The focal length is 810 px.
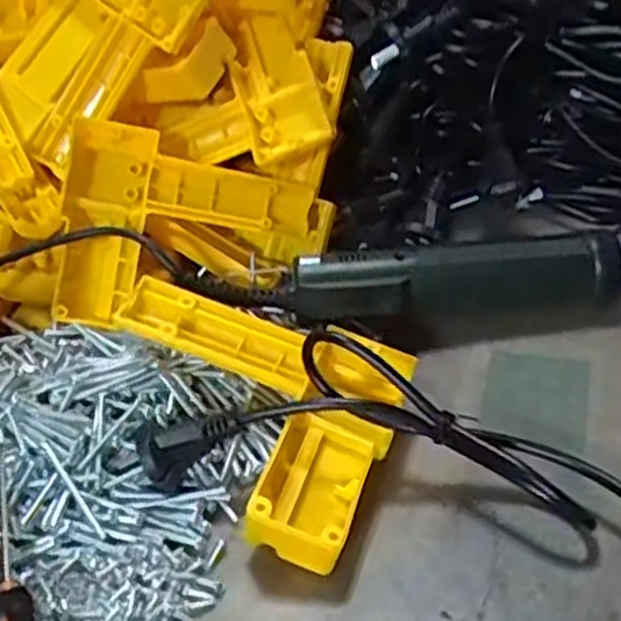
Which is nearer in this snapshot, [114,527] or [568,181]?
[114,527]

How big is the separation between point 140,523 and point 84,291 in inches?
6.19

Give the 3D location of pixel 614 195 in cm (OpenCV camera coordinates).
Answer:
(20.4, -7.7, 54.2)

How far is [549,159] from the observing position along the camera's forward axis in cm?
56.3

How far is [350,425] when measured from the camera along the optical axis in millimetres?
390

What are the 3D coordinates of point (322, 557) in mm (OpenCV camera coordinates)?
(5, 102, 339)

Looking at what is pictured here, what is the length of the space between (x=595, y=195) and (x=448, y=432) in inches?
10.40

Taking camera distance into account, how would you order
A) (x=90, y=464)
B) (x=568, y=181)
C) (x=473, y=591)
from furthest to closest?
1. (x=568, y=181)
2. (x=90, y=464)
3. (x=473, y=591)

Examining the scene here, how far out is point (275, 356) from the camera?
1.338 feet

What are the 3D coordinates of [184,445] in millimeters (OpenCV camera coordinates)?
(-58, 62, 373)

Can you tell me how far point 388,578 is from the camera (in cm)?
34.6

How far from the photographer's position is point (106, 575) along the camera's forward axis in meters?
0.35

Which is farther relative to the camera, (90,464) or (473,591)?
(90,464)

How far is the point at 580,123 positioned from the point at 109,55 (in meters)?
0.32

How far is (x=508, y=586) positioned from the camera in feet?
1.11

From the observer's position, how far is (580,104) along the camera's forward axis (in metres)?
0.55

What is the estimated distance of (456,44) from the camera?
52.1 centimetres

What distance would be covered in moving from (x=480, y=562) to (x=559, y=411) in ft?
0.33

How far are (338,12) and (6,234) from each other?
0.27 metres

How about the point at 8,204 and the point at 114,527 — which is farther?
the point at 8,204

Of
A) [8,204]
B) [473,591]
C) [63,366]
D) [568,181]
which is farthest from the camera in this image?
[568,181]

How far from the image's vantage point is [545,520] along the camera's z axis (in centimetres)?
36.0

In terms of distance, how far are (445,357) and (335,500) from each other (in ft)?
0.38
